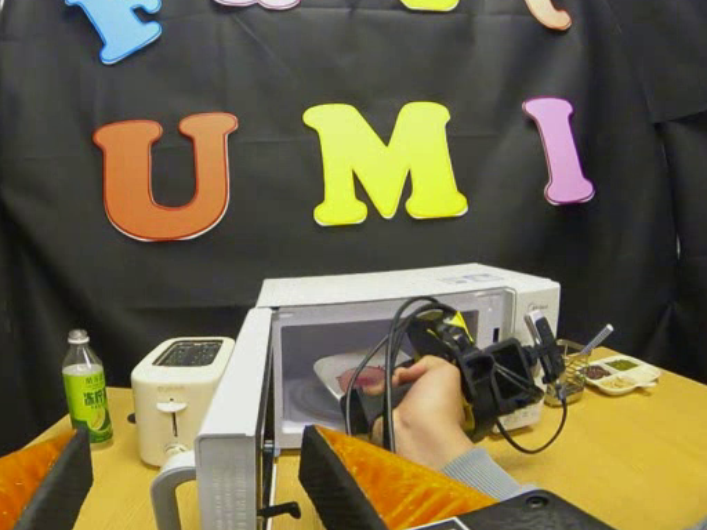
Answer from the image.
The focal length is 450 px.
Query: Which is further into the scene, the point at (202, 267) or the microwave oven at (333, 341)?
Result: point at (202, 267)
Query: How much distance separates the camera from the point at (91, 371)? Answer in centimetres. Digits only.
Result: 48.2
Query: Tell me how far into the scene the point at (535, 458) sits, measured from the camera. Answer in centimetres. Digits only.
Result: 50.2
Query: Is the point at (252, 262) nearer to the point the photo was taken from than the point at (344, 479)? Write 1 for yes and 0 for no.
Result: 0
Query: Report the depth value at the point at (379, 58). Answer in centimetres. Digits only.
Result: 91.5
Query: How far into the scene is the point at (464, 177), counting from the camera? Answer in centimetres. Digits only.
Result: 93.9
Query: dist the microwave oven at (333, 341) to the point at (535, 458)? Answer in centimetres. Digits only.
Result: 33.7
